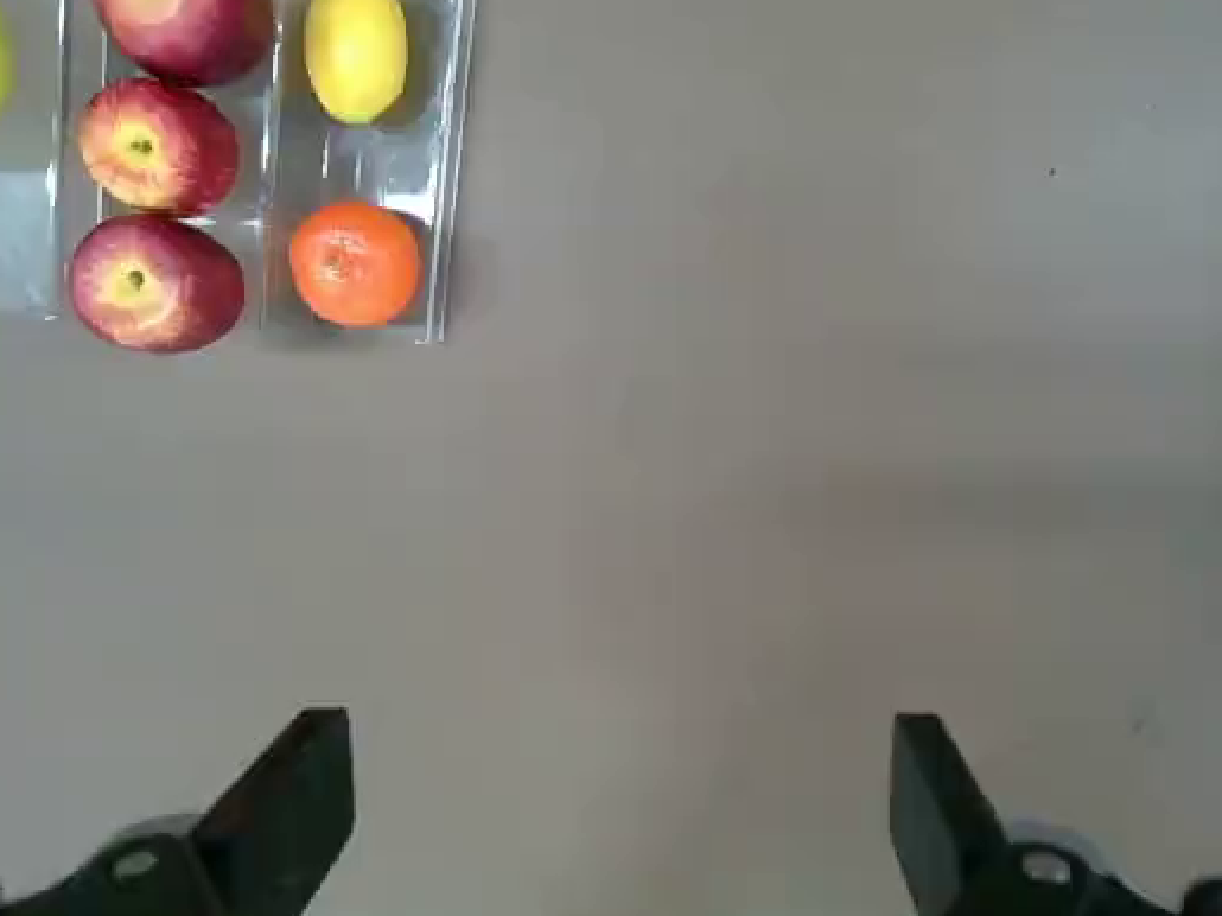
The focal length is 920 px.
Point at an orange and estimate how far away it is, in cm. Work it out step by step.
Position in the image: (357, 266)
Opposite edges: (290, 264), (421, 264)
Span in pixels = 421 - 290 = 131 px
True span: about 7.4 cm
Distance from the camera = focal length * true span / span in pixels = 920 * 7.4 / 131 = 52.0 cm
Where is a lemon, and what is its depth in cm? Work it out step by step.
Position in the image: (357, 29)
Opposite edges: (307, 47), (406, 47)
Span in pixels = 406 - 307 = 99 px
True span: about 5.4 cm
Distance from the camera = focal length * true span / span in pixels = 920 * 5.4 / 99 = 50.2 cm
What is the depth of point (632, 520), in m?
0.64
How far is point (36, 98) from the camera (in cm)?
59.0
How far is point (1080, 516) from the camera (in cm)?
63.6
